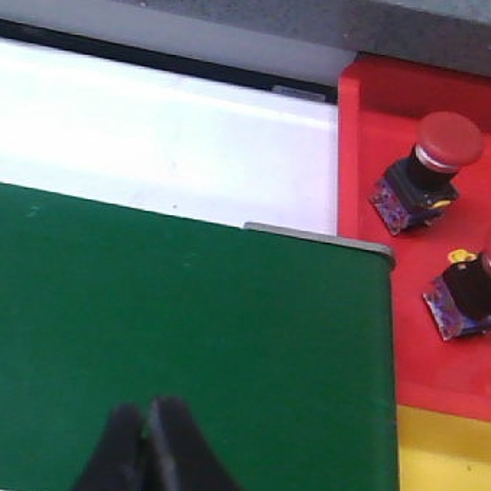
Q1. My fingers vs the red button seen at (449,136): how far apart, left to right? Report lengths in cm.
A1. 16.4 cm right

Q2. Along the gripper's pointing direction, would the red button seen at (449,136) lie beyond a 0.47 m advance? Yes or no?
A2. no

